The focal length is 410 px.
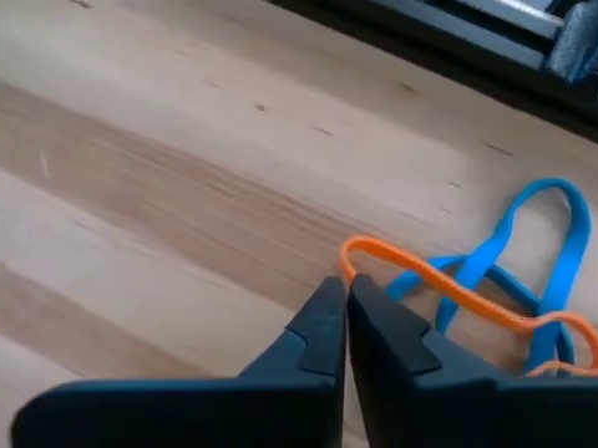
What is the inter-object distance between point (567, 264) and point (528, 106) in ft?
0.183

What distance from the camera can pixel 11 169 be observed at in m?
0.134

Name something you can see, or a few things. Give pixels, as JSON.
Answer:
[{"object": "orange rubber band", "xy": [456, 295]}, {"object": "blue band", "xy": [528, 237]}]

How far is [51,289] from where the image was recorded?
0.126m

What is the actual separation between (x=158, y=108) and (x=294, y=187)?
55 mm

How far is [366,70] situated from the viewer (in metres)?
0.144

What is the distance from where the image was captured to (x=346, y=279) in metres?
0.126

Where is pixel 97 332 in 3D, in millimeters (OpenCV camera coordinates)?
(-61, 33, 123)

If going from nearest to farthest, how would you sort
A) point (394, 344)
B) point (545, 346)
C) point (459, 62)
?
point (394, 344) → point (545, 346) → point (459, 62)

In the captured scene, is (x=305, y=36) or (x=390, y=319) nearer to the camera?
(x=390, y=319)

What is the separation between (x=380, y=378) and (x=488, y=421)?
0.114 ft

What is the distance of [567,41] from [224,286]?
12.9cm

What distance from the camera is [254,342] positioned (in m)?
0.122

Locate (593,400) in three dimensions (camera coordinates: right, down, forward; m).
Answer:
(0.025, 0.015, 0.033)

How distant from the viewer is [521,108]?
0.139 meters

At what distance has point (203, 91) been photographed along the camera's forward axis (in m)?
0.141

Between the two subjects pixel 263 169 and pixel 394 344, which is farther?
pixel 263 169

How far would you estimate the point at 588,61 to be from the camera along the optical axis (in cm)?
11.6
